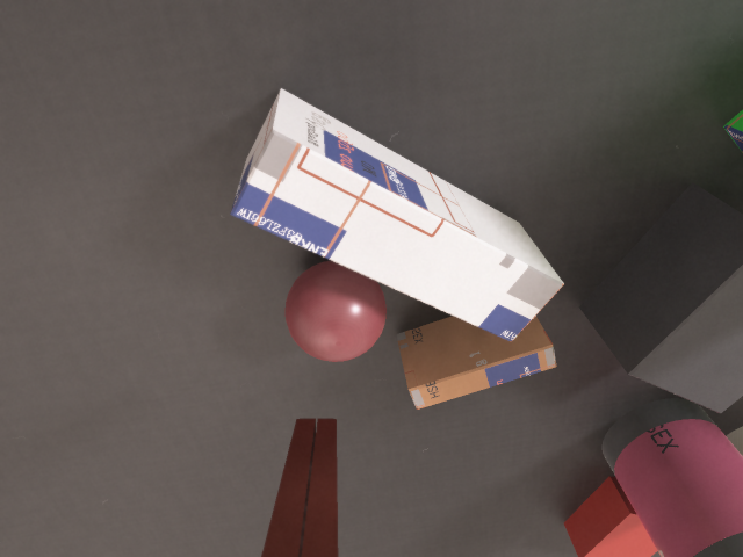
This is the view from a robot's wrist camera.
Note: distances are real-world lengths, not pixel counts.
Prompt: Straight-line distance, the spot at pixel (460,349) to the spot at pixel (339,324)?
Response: approximately 6.0 cm

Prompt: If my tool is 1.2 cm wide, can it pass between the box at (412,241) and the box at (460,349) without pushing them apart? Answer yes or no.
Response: yes

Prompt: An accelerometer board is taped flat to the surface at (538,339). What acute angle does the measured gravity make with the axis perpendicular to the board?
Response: approximately 90 degrees

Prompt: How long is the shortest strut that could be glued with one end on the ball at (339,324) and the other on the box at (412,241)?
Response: approximately 1.3 cm

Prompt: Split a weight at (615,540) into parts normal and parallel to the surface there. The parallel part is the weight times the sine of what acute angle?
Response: approximately 0 degrees

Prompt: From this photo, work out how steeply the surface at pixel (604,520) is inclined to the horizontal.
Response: approximately 90 degrees

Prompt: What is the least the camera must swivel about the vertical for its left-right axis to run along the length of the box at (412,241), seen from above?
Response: approximately 31 degrees

